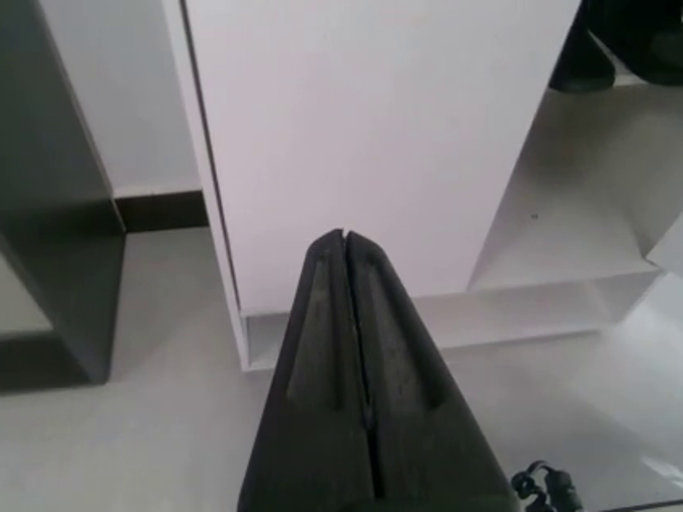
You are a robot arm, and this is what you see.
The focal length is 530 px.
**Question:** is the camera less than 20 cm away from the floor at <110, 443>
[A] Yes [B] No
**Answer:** [B]

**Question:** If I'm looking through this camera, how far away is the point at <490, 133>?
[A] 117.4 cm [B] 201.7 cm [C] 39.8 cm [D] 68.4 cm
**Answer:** [C]

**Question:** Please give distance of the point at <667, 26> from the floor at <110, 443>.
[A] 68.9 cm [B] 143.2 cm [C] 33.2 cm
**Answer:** [A]

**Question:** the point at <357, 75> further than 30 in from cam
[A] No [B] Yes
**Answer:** [A]

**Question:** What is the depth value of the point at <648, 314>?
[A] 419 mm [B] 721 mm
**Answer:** [B]

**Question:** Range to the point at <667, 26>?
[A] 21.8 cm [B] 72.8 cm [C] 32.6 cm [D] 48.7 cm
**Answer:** [D]

